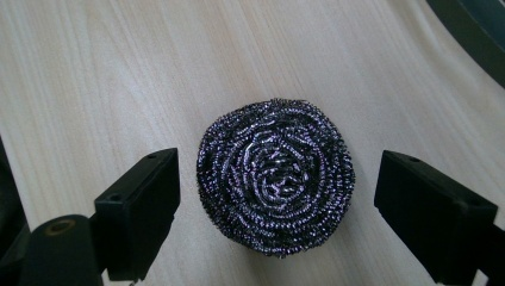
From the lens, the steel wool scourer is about 9 centimetres away.
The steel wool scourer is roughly 6 centimetres across.
